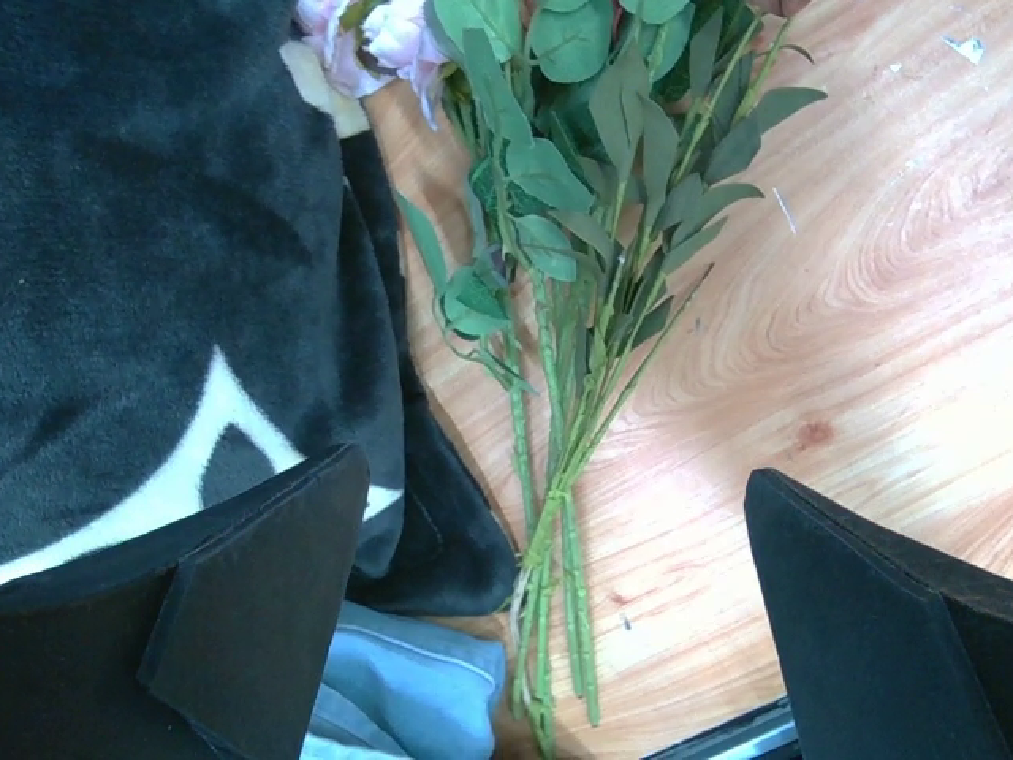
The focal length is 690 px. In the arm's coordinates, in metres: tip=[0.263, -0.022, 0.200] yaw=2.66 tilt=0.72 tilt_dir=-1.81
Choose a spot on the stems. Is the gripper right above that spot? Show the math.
Stems: at (548, 341)
Where the gripper would land: (624, 368)
Offset right in the image ~ -0.032 m
Offset up in the image ~ 0.012 m
Image right, in the arm's axes = (cos(yaw), sin(yaw)) = (cos(2.66), sin(2.66)) = (-0.886, 0.463)
Image up, in the arm's axes = (-sin(yaw), cos(yaw)) = (-0.463, -0.886)
Move = offset right * image right + offset up * image up = -0.032 * (-0.886, 0.463) + 0.012 * (-0.463, -0.886) = (0.023, -0.025) m
New position = tip + move = (0.263, -0.022) + (0.023, -0.025) = (0.286, -0.047) m
Length of the move = sqrt(0.023**2 + (-0.025)**2) = 0.034 m
Lined up (within 0.02 m)? 0.034 >= 0.02, so no
